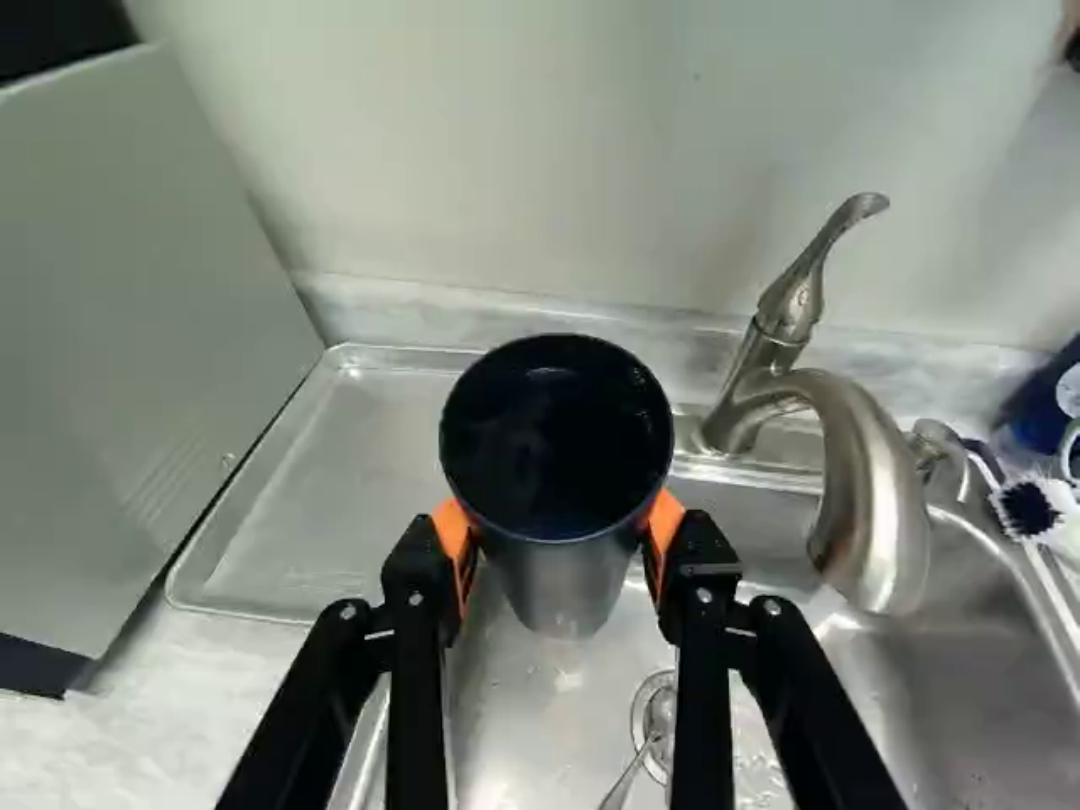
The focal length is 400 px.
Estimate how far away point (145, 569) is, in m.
0.31
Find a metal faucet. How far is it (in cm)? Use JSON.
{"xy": [868, 544], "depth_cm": 18.2}
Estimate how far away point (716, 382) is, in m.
0.49
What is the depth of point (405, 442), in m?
0.45
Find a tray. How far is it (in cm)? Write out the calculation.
Position in the image: (297, 535)
Endpoints: (255, 616), (425, 350)
Size in pixels = √((425 - 255)² + (616 - 350)²) = 316 px
Real size ≈ 31.8 cm
Distance = focal length · real size / size in pixels = 400 · 31.8 / 316 = 40.3 cm
